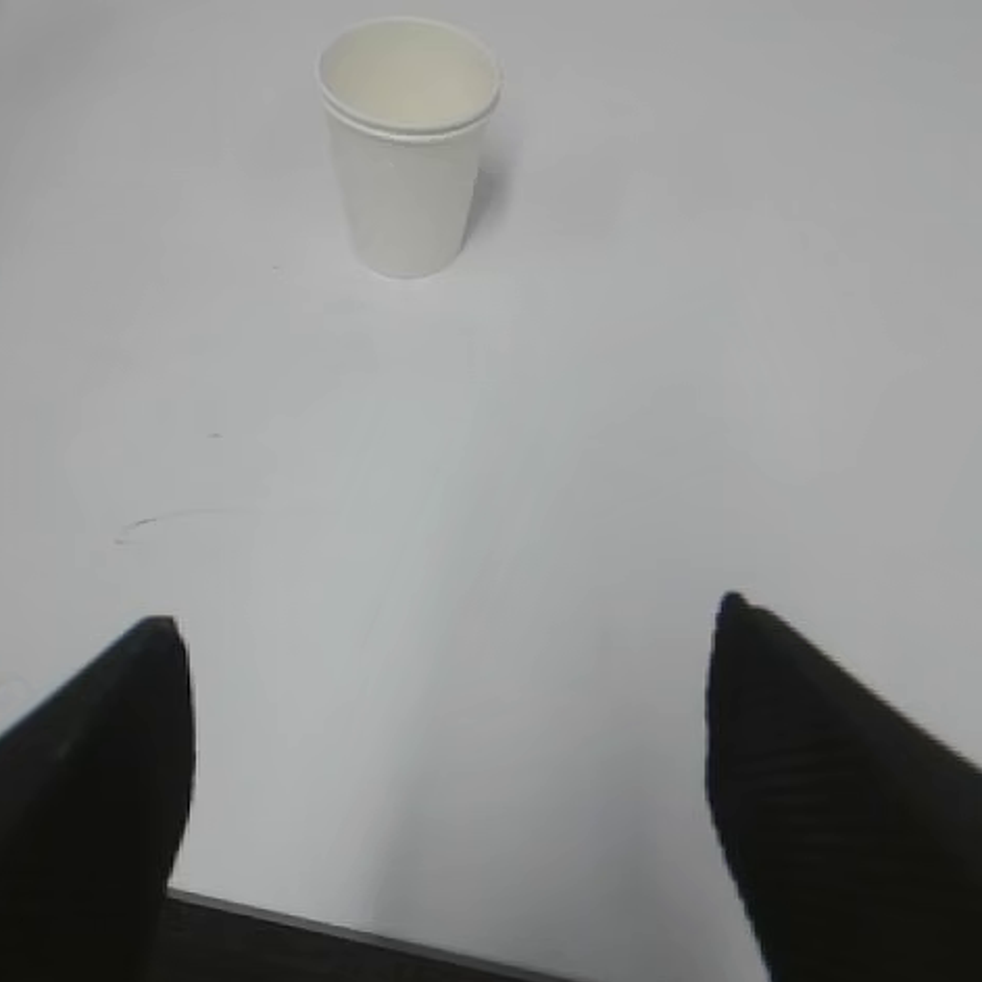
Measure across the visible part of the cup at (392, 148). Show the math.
Real size ≈ 5.9 cm
Edges: (332, 148), (480, 148)
Size in the image = 480 - 332 = 148 px
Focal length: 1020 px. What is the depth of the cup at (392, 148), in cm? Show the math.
Depth = focal length × real size / size in the image = 1020 × 5.9 / 148 = 40.7 cm
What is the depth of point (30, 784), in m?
0.081
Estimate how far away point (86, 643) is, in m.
0.356
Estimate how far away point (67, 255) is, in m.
0.461
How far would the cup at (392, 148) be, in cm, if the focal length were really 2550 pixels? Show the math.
Depth = focal length × real size / size in the image = 2550 × 5.9 / 148 = 101.7 cm
